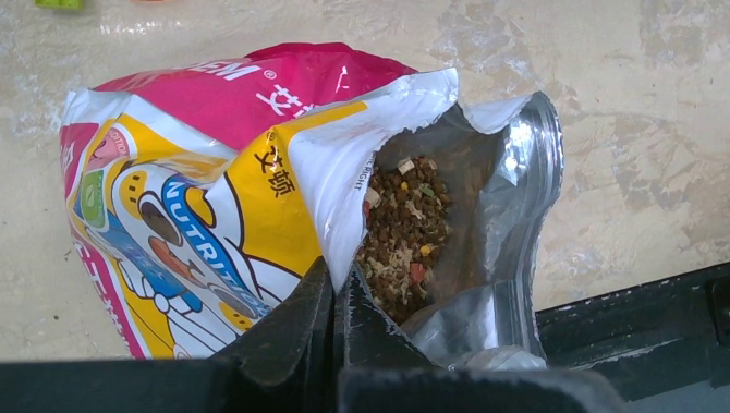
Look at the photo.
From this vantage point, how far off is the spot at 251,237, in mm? 166 mm
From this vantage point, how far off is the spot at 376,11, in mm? 421 mm
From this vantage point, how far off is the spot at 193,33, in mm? 396 mm
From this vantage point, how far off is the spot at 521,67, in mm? 447 mm
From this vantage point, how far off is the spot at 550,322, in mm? 466 mm
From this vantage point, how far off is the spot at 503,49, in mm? 444 mm
